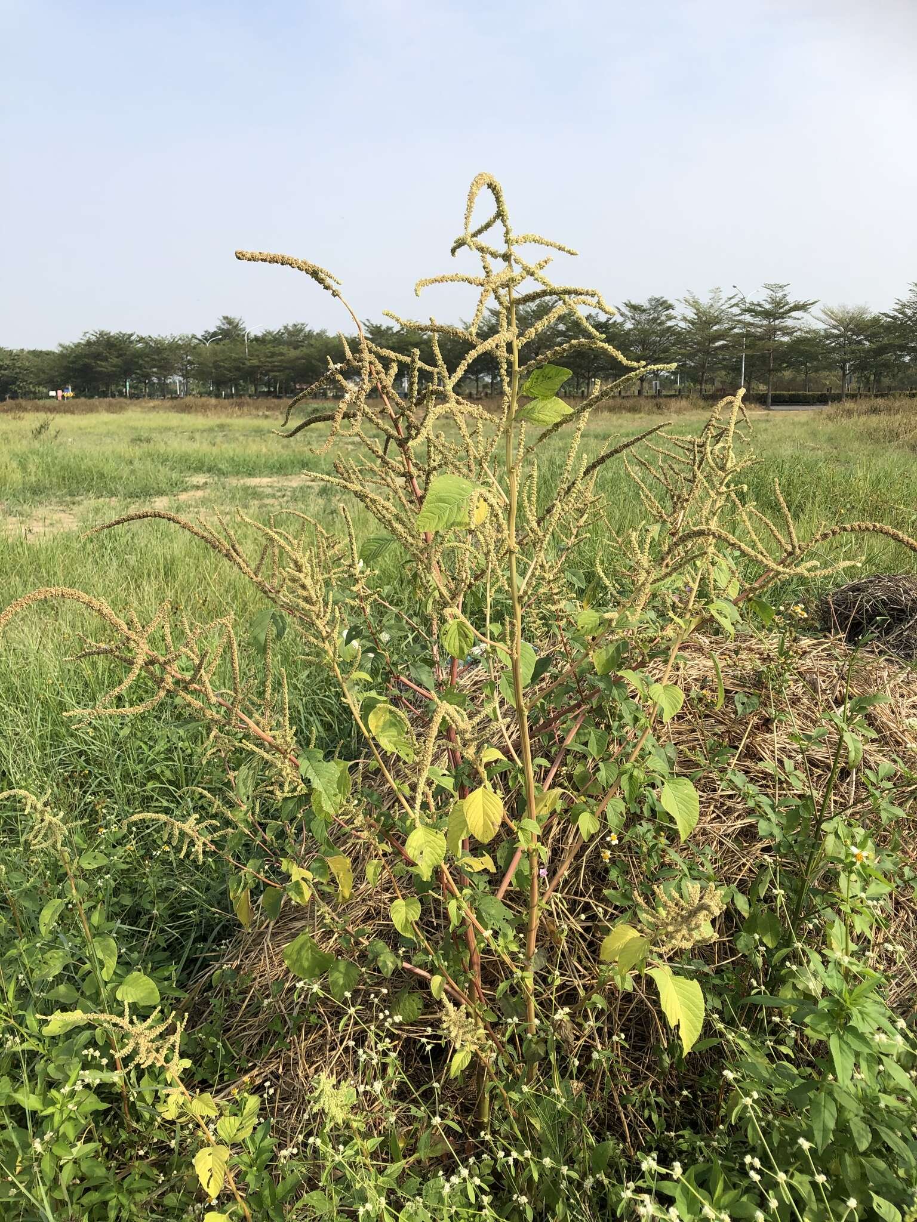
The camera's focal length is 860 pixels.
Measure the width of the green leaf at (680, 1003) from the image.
0.06 m.
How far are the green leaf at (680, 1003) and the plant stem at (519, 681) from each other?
0.50 m.
